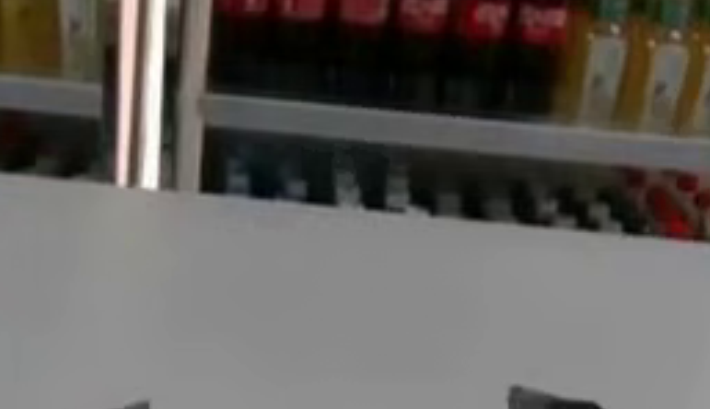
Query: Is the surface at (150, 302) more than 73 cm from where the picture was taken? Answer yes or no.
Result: no
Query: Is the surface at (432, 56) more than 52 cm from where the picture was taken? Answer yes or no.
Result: yes
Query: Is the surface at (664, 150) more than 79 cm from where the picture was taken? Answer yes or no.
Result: yes
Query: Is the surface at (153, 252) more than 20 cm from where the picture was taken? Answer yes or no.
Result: yes
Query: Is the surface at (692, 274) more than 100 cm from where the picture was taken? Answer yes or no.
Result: no
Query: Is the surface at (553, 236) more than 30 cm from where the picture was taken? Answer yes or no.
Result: yes
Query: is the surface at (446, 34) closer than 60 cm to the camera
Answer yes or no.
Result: no
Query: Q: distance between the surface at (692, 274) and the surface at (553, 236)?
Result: 8.2 cm
